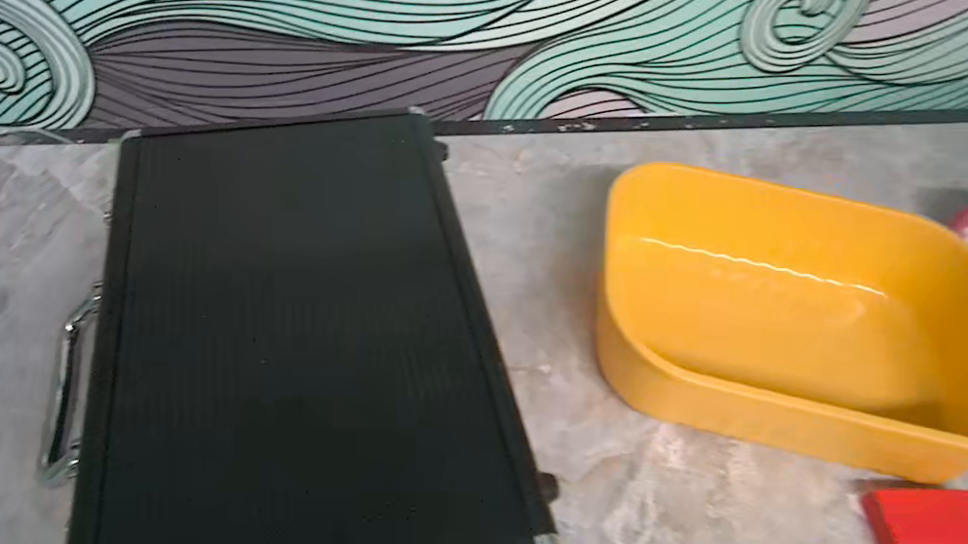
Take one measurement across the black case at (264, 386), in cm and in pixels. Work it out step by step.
Real size ~ 20.0 cm
Opposite edges: (82, 433), (491, 330)
Size in the image = sqrt((491 - 82)**2 + (433 - 330)**2) = 422 px
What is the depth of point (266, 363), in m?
0.328
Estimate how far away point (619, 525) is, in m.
0.356
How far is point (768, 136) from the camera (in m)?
0.590
